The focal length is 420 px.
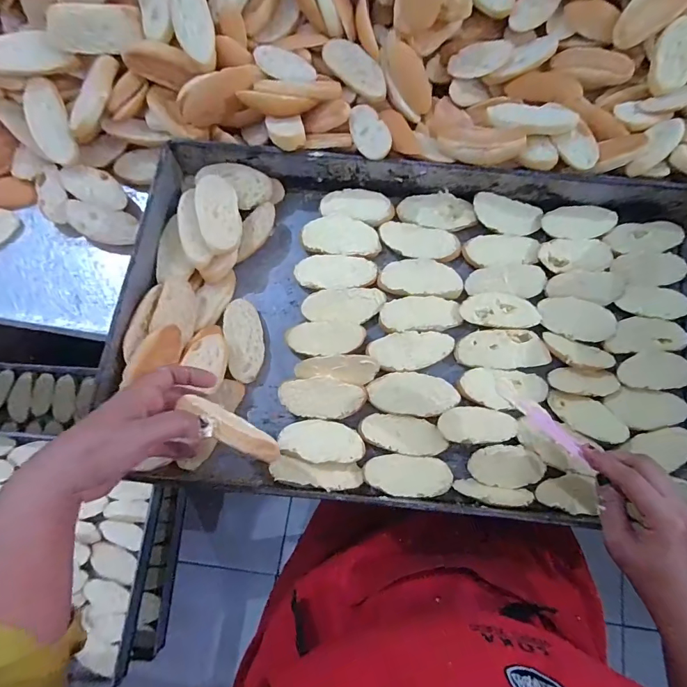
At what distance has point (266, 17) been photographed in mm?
523

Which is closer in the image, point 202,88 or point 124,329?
point 124,329

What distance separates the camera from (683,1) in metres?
0.475

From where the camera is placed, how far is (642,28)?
0.490 metres

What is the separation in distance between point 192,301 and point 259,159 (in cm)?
17.9

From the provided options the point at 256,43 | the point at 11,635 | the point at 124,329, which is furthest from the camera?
the point at 256,43

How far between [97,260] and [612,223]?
1.984 feet

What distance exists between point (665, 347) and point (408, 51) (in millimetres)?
435

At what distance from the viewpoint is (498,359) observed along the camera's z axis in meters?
0.453

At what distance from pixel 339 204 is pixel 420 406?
0.840 ft

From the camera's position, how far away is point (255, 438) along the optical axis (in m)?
0.357

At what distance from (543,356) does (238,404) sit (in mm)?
336

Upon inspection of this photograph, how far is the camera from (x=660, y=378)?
0.429 meters

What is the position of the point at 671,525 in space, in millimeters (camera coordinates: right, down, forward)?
(255, 142, 300)

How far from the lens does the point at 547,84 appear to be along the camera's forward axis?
1.646 ft

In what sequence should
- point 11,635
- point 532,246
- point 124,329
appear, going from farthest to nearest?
point 532,246 → point 124,329 → point 11,635

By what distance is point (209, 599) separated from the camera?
992 mm

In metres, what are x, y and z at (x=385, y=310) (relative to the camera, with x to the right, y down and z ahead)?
(0.049, -0.035, 0.470)

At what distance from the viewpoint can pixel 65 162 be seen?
53.3 cm

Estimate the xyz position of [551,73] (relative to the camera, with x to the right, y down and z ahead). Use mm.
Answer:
(250, -319, 502)

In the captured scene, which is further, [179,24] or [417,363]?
[179,24]

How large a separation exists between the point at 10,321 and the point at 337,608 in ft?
1.573

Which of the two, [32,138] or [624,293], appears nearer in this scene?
[624,293]
